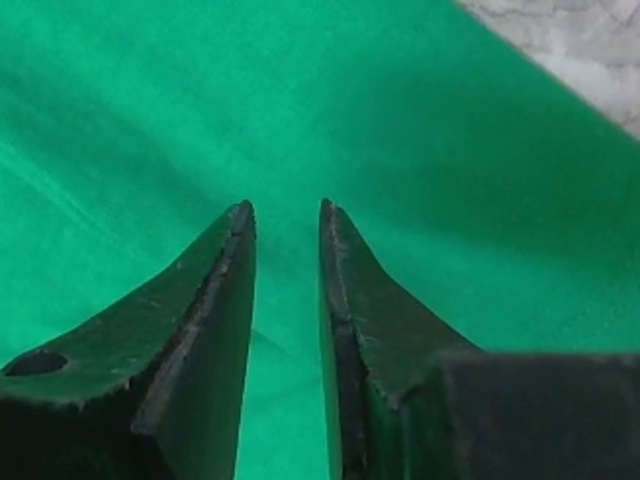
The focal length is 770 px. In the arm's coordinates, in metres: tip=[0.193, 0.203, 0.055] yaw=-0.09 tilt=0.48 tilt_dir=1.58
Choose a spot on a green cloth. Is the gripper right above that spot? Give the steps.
Green cloth: pixel (6, 20)
Going straight down, the gripper lands at: (301, 133)
Error right in the picture ~ -0.070 m
Error up in the picture ~ 0.028 m
Picture right, in the arm's axes = (cos(yaw), sin(yaw)) = (cos(-0.09), sin(-0.09)) = (0.996, -0.090)
Picture up, in the arm's axes = (-sin(yaw), cos(yaw)) = (0.090, 0.996)
Move = error right * picture right + error up * picture up = -0.070 * (0.996, -0.090) + 0.028 * (0.090, 0.996) = (-0.067, 0.034) m
Target = tip + move = (0.193, 0.203) + (-0.067, 0.034) = (0.126, 0.237) m
Length of the move = sqrt((-0.067)**2 + 0.034**2) = 0.075 m
Lined up (within 0.02 m)? 0.075 >= 0.02, so no
